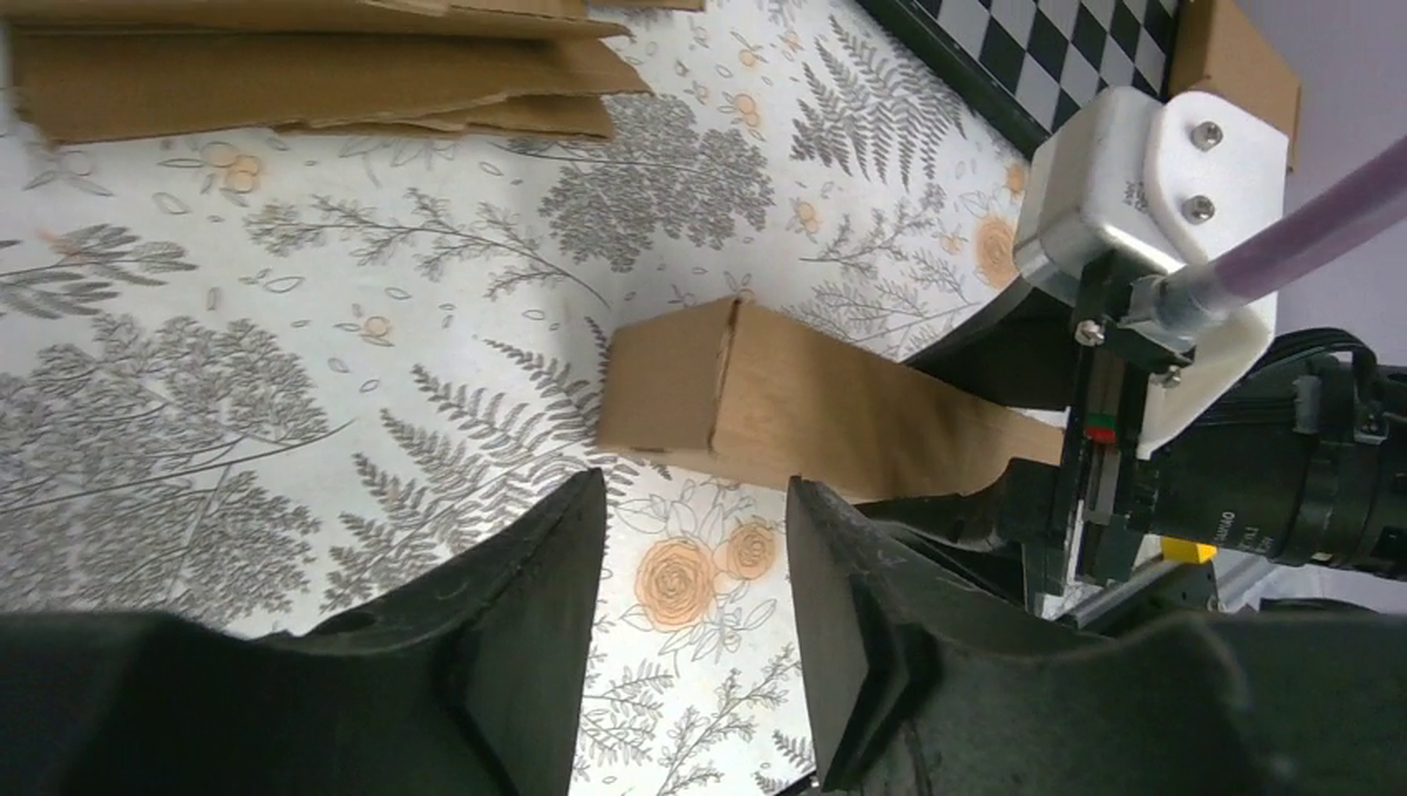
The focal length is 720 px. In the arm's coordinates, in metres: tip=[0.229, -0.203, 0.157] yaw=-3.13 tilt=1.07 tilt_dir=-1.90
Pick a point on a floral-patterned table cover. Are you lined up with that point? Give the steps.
Floral-patterned table cover: at (309, 314)
Where the gripper would land, going straight down: (498, 485)
Offset right in the picture ≈ -0.067 m
Offset up in the picture ≈ 0.059 m
Picture right, in the arm's axes = (cos(yaw), sin(yaw)) = (cos(-3.13), sin(-3.13)) = (-1.000, -0.012)
Picture up, in the arm's axes = (-sin(yaw), cos(yaw)) = (0.012, -1.000)
Move = offset right × picture right + offset up × picture up = -0.067 × (-1.000, -0.012) + 0.059 × (0.012, -1.000) = (0.068, -0.058) m
Goal = tip + move = (0.229, -0.203) + (0.068, -0.058) = (0.297, -0.261) m
Length of the move = √(0.068² + (-0.058)²) = 0.089 m
Lined up (within 0.02 m)? 0.089 ≥ 0.02, so no
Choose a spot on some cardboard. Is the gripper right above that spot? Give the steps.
Cardboard: at (754, 402)
Where the gripper would land, going straight down: (498, 485)
Offset right in the picture ≈ 0.054 m
Offset up in the picture ≈ 0.027 m
Picture right, in the arm's axes = (cos(yaw), sin(yaw)) = (cos(-3.13), sin(-3.13)) = (-1.000, -0.012)
Picture up, in the arm's axes = (-sin(yaw), cos(yaw)) = (0.012, -1.000)
Move = offset right × picture right + offset up × picture up = 0.054 × (-1.000, -0.012) + 0.027 × (0.012, -1.000) = (-0.054, -0.028) m
Goal = tip + move = (0.229, -0.203) + (-0.054, -0.028) = (0.175, -0.231) m
Length of the move = √((-0.054)² + (-0.028)²) = 0.061 m
Lined up (within 0.02 m)? 0.061 ≥ 0.02, so no
